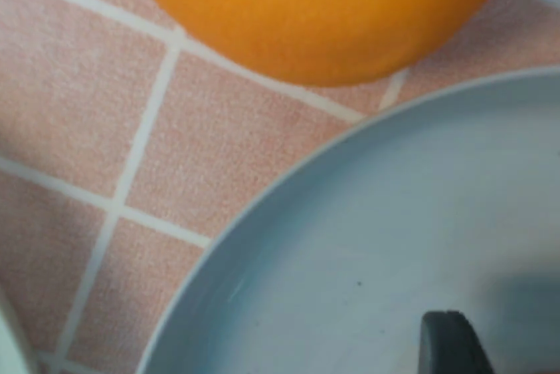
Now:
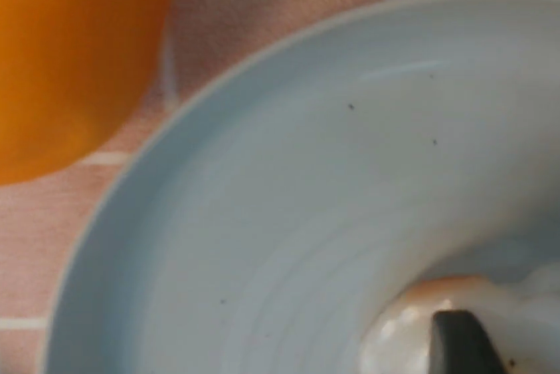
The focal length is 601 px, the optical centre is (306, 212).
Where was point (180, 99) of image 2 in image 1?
[410, 76]
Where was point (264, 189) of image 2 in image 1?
[453, 190]
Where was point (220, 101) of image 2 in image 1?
[472, 90]
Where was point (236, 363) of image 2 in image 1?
[343, 346]
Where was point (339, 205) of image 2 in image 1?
[510, 235]
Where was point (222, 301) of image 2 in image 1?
[359, 280]
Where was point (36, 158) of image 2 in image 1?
[347, 60]
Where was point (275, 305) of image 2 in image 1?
[405, 305]
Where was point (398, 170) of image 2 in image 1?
out of view
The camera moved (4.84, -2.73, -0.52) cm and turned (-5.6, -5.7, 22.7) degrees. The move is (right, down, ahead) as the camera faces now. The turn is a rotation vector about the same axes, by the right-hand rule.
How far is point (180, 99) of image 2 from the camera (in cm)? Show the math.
Same point in image 1: (410, 76)
Lens distortion: small
Corrected for the turn = (410, 76) rotated by (5.6, 5.7, -22.7) degrees = (399, -32)
Parallax in x = 399 - 180 = 219 px
Pixels from centre = 399 - 306 = 93 px
Depth = (focal length × move right - pixels from centre × move ahead) / parallax = (601 × 4.84 - 93 × (-0.52)) / 219 = (2908.84 - (-48.36)) / 219 = 2957.2 / 219 = 13.5 cm
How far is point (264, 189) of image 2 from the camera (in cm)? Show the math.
Same point in image 1: (453, 190)
Lens distortion: small
Corrected for the turn = (453, 190) rotated by (5.6, 5.7, -22.7) degrees = (486, 61)
Parallax in x = 486 - 264 = 222 px
Pixels from centre = 486 - 306 = 180 px
Depth = (focal length × move right - pixels from centre × move ahead) / parallax = (601 × 4.84 - 180 × (-0.52)) / 222 = (2908.84 - (-93.6)) / 222 = 3002.44 / 222 = 13.5 cm
